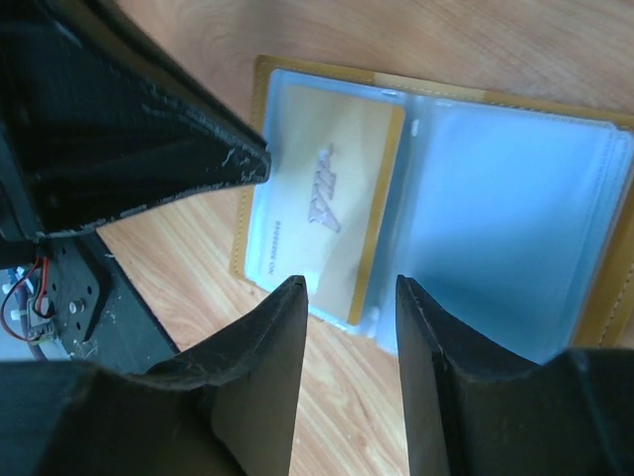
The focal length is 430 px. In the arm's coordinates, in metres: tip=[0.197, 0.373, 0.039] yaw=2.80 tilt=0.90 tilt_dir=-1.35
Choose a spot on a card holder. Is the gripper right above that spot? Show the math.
Card holder: at (526, 265)
Spot straight below the gripper: (362, 276)
Gap right in the image ≈ 0.060 m
Gap up in the image ≈ 0.012 m
Image right, in the arm's axes = (cos(yaw), sin(yaw)) = (cos(2.80), sin(2.80)) = (-0.942, 0.335)
Image up, in the arm's axes = (-sin(yaw), cos(yaw)) = (-0.335, -0.942)
Move = gap right · image right + gap up · image up = 0.060 · (-0.942, 0.335) + 0.012 · (-0.335, -0.942) = (-0.061, 0.009) m
Goal = tip + move = (0.197, 0.373) + (-0.061, 0.009) = (0.136, 0.382) m
Distance to move = √((-0.061)² + 0.009²) = 0.062 m
Lined up (within 0.02 m)? 0.062 ≥ 0.02, so no
